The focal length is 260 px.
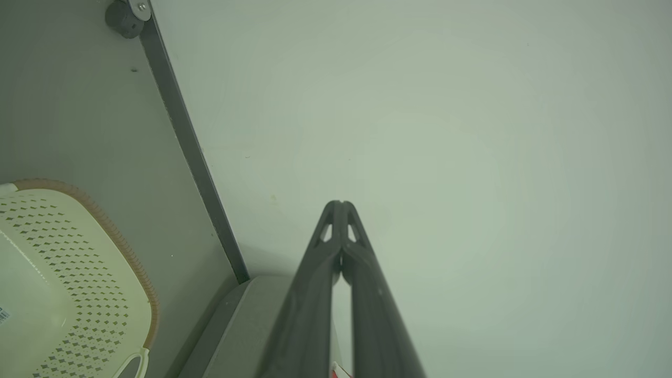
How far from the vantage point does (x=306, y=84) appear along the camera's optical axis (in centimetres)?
53.0

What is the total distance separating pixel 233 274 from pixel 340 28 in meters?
0.785

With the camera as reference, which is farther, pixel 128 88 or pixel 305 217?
pixel 305 217

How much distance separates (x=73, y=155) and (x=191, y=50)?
11.59 inches

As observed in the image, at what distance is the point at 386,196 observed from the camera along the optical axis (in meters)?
0.636

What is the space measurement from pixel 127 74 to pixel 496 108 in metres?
0.742

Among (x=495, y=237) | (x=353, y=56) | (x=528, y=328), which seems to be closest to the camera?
(x=353, y=56)

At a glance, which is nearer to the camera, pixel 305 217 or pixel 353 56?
pixel 353 56

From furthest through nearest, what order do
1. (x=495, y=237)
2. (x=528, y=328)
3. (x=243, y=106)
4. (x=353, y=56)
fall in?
(x=528, y=328)
(x=495, y=237)
(x=243, y=106)
(x=353, y=56)

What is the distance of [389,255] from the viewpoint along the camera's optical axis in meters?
0.729

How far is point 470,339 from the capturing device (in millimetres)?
862

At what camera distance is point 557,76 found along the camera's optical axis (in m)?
0.456

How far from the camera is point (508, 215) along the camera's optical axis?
608 mm

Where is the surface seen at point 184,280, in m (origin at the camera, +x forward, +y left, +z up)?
(0.637, 0.382, -0.246)

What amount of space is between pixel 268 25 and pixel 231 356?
70.5 cm

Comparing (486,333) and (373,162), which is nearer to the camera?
(373,162)

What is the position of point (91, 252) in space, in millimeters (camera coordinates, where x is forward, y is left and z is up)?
(341, 341, -97)

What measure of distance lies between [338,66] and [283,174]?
28.6 centimetres

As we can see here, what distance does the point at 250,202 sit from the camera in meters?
0.704

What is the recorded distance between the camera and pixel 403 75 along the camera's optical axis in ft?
1.628

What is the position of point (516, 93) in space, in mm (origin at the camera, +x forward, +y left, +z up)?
(483, -352, 174)

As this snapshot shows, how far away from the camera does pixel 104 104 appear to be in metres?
0.450

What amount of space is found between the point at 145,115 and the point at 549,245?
1005mm
